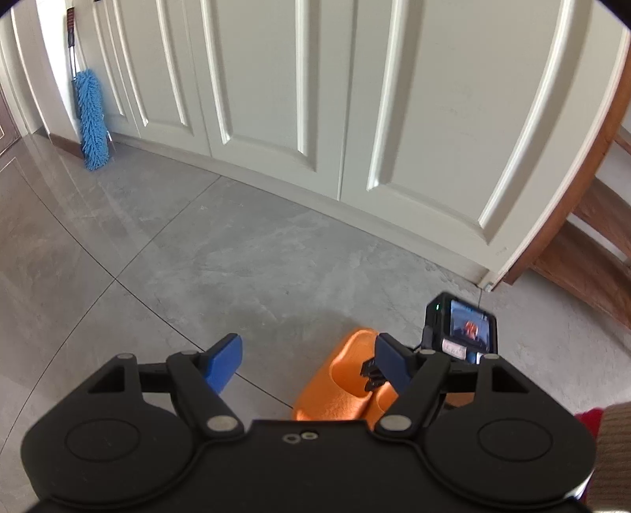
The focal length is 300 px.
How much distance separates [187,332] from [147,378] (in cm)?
49.5

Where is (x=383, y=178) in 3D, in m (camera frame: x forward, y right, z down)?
(0.538, 0.132, -0.167)

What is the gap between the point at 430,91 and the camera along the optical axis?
361 mm

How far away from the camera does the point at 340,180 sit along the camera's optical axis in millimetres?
592

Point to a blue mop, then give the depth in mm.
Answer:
(92,118), 708 mm

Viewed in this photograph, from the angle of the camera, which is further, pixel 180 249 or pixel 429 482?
pixel 180 249

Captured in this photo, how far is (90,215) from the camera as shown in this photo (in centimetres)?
69.7

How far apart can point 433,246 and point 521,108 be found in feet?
1.196

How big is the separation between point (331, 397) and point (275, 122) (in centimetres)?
52.8

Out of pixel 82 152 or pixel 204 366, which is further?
pixel 82 152

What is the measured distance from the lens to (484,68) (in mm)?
287

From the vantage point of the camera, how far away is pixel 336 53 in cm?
38.1

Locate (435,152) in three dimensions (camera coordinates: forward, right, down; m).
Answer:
(0.437, 0.202, -0.189)

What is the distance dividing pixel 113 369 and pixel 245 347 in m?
0.467

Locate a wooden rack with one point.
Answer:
[584,253]

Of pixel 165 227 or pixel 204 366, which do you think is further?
pixel 165 227

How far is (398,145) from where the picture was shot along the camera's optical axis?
0.466 metres

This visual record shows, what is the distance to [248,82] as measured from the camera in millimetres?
497

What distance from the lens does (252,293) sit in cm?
59.1
